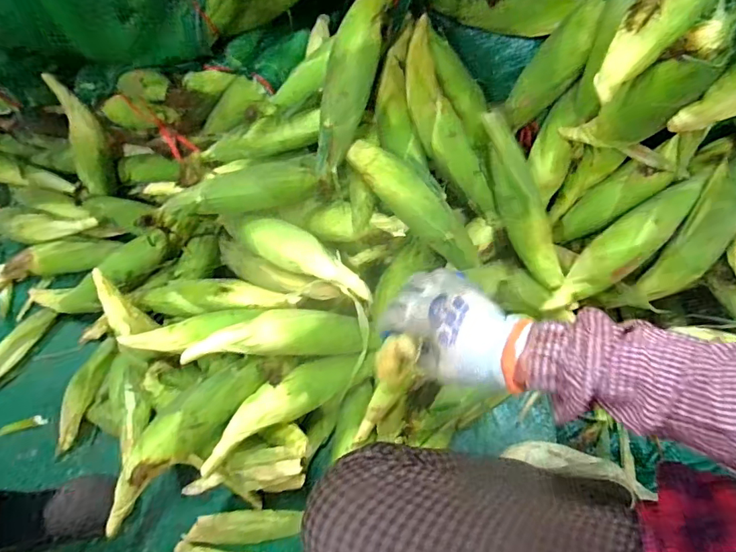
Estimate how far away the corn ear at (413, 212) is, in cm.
72.2
